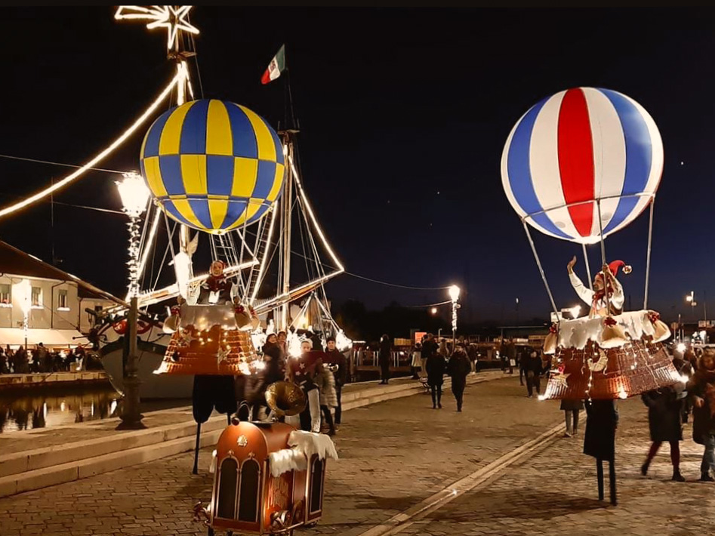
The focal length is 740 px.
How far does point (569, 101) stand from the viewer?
8.16 metres

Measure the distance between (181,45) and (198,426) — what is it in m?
12.1

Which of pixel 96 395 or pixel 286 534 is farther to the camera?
pixel 96 395

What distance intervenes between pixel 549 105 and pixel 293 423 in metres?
7.55

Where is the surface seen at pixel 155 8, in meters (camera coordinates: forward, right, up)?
(20.16, -5.50, 7.07)

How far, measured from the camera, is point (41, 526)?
695 cm

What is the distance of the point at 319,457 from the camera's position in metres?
6.38

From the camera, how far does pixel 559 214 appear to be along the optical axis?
27.8ft

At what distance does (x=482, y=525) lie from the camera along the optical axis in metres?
7.17

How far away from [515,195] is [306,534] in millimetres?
4535

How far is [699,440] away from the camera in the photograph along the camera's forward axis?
9073 millimetres

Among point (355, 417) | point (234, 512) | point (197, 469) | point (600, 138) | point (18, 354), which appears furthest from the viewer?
point (18, 354)

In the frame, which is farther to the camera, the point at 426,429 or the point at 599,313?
the point at 426,429

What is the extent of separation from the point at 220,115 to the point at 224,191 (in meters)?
1.07

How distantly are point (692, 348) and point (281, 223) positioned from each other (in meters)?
18.8

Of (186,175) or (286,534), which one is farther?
(186,175)

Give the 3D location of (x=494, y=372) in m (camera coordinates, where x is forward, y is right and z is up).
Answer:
(35.95, 6.64, -5.08)

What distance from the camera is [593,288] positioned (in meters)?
8.52

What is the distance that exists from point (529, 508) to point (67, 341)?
1815 inches

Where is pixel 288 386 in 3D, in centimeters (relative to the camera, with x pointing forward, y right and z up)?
(631, -59, -101)

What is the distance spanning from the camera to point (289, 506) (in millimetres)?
6057

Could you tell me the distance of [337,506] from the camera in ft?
26.0

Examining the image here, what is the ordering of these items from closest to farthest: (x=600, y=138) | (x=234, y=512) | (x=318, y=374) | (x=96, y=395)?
(x=234, y=512) < (x=600, y=138) < (x=318, y=374) < (x=96, y=395)
